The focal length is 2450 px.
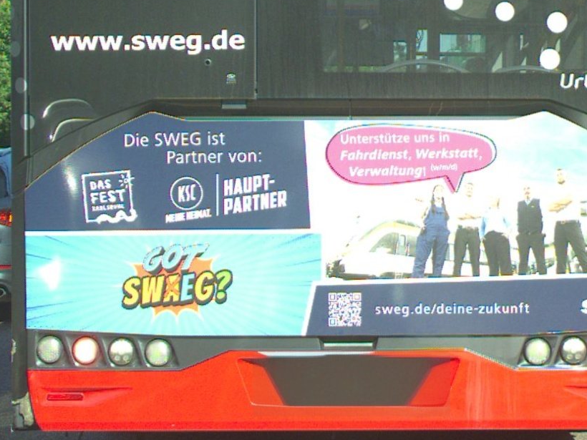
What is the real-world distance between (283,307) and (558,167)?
114cm

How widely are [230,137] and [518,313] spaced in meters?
1.25

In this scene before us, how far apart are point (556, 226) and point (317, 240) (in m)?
0.88

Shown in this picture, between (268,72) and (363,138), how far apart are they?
0.62 metres

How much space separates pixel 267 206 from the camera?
906 centimetres

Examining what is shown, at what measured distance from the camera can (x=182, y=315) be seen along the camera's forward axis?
9021mm

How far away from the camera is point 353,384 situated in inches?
364

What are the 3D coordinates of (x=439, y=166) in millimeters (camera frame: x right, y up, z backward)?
(538, 197, -9019)

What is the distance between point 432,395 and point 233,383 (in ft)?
2.44

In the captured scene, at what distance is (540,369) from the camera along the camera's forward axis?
9.02 m

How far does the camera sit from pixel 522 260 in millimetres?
9031

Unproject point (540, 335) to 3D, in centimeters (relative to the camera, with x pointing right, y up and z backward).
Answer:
(91, -43, -904)

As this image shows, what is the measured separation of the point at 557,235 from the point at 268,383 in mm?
1204

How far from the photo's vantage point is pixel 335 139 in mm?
9054

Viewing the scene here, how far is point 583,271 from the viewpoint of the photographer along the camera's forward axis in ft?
29.8

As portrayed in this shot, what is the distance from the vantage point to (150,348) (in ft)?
30.0

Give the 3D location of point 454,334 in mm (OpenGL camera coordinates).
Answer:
(594, -420, -9021)

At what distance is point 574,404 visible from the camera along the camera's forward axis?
29.7ft
